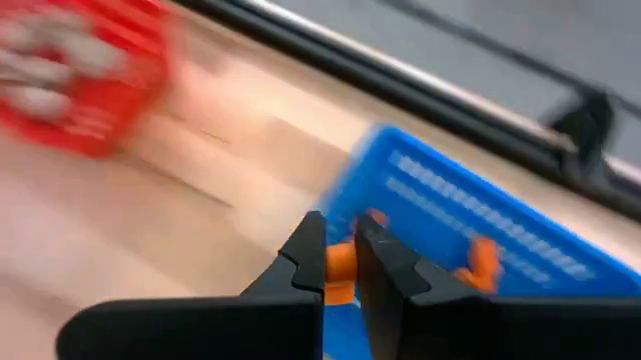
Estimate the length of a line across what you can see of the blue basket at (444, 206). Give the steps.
Physical size ≈ 14.4 cm
Edges: (341, 179), (620, 263)
Apparent size = √((620 − 341)² + (263 − 179)²) = 291 px
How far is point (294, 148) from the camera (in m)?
0.240
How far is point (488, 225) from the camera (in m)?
0.194
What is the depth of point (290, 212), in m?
0.223
